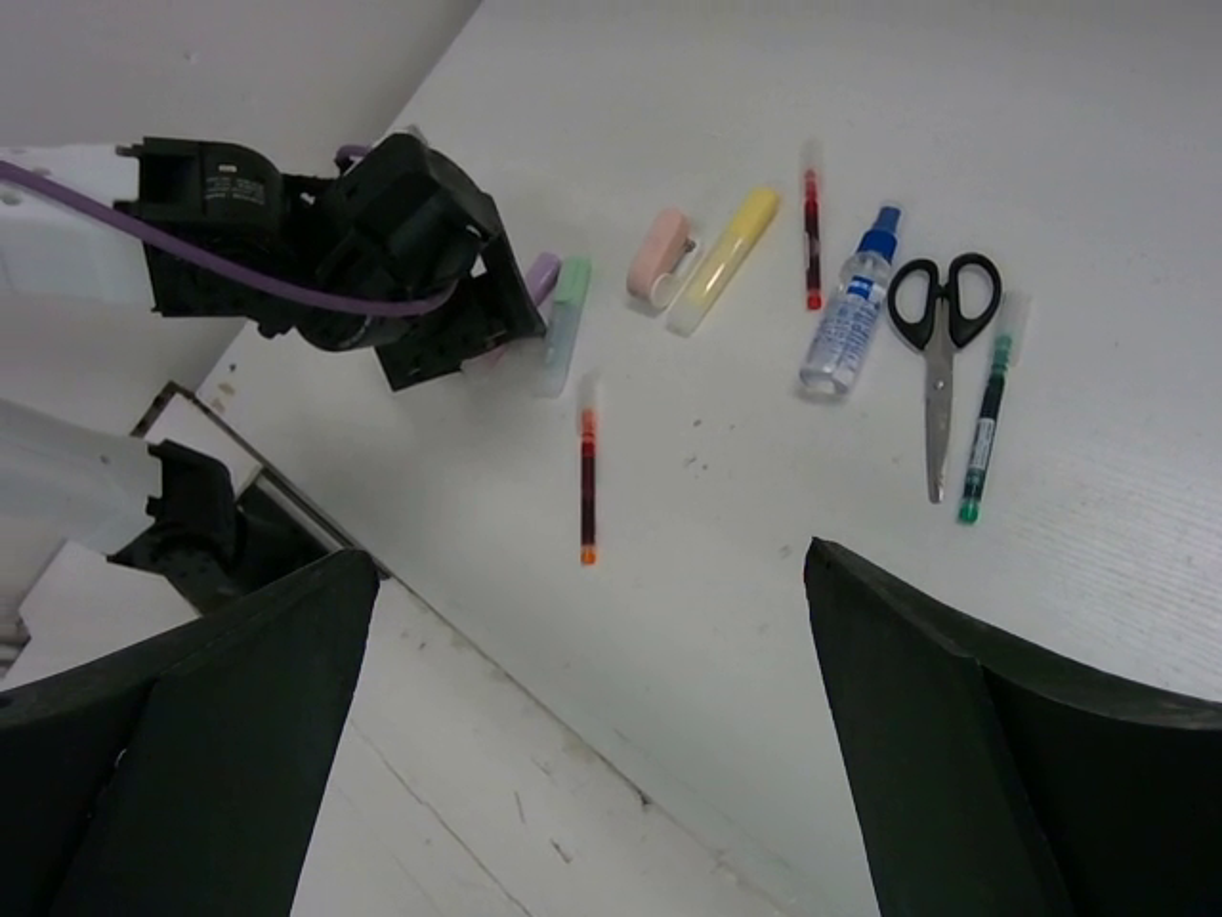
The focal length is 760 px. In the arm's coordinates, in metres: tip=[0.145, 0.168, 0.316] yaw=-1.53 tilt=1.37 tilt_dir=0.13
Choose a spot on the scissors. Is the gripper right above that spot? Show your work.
Scissors: at (944, 329)
Going straight down, the gripper lands at: (853, 740)
Offset right in the picture ≈ 0.089 m
Offset up in the picture ≈ 0.225 m
Picture right, in the arm's axes = (cos(yaw), sin(yaw)) = (cos(-1.53), sin(-1.53)) = (0.041, -0.999)
Picture up, in the arm's axes = (-sin(yaw), cos(yaw)) = (0.999, 0.041)
Move = offset right × picture right + offset up × picture up = 0.089 × (0.041, -0.999) + 0.225 × (0.999, 0.041) = (0.228, -0.080) m
Goal = tip + move = (0.145, 0.168) + (0.228, -0.080) = (0.373, 0.088) m
Distance to move = √(0.228² + (-0.080)²) = 0.242 m
Lined up (within 0.02 m)? 0.242 ≥ 0.02, so no
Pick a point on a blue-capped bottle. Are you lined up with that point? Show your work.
Blue-capped bottle: at (833, 362)
Going straight down, the gripper lands at: (853, 740)
Offset right in the picture ≈ 0.025 m (measured parallel to the ground, though from here the point appears left of the landing spot)
Offset up in the picture ≈ 0.206 m
Picture right, in the arm's axes = (cos(yaw), sin(yaw)) = (cos(-1.53), sin(-1.53)) = (0.041, -0.999)
Picture up, in the arm's axes = (-sin(yaw), cos(yaw)) = (0.999, 0.041)
Move = offset right × picture right + offset up × picture up = 0.025 × (0.041, -0.999) + 0.206 × (0.999, 0.041) = (0.207, -0.017) m
Goal = tip + move = (0.145, 0.168) + (0.207, -0.017) = (0.352, 0.151) m
Distance to move = √(0.207² + (-0.017)²) = 0.208 m
Lined up (within 0.02 m)? 0.208 ≥ 0.02, so no
